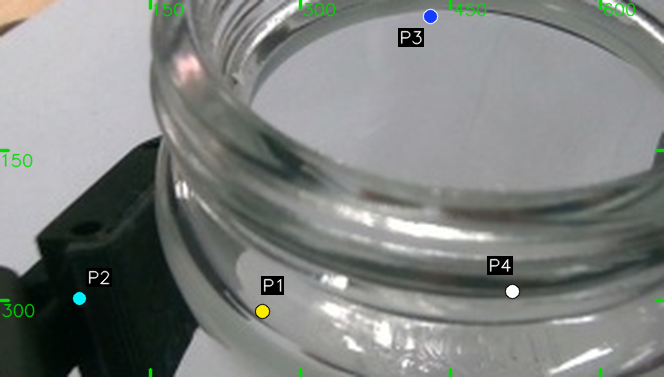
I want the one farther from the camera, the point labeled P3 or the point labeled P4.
the point labeled P3
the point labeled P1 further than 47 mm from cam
yep
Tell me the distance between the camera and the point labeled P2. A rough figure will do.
about 79 mm
